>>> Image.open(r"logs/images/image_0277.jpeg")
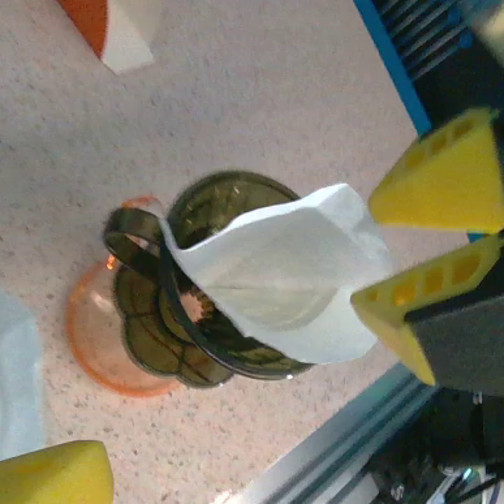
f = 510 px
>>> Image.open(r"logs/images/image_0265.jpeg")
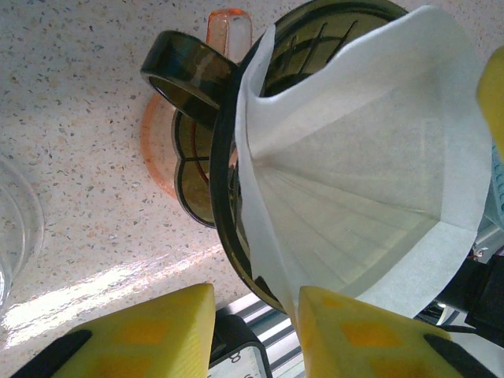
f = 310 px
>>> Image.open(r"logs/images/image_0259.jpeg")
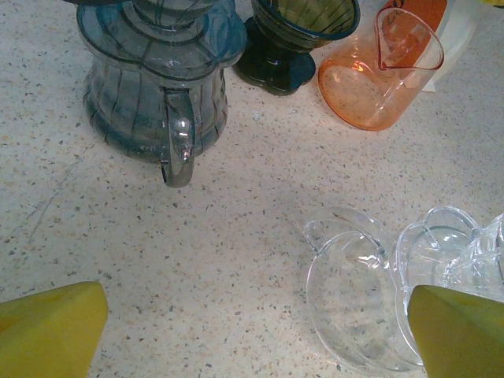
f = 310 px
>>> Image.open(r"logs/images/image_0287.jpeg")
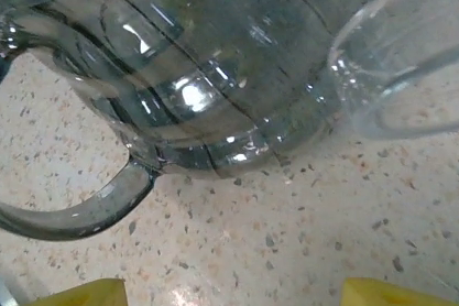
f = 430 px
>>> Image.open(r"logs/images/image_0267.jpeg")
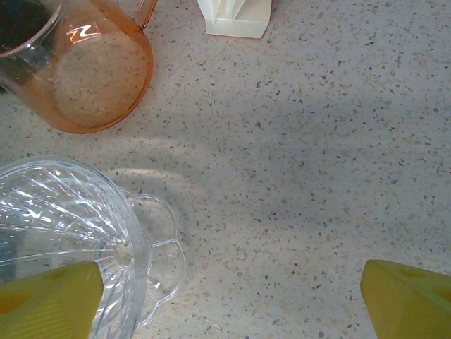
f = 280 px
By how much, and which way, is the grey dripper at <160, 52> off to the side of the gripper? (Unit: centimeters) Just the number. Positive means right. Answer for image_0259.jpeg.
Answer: -5.2
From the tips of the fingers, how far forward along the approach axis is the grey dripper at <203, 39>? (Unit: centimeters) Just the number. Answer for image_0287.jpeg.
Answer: 2.7
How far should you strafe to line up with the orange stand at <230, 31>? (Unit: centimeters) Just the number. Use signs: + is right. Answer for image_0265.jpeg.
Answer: -1.6
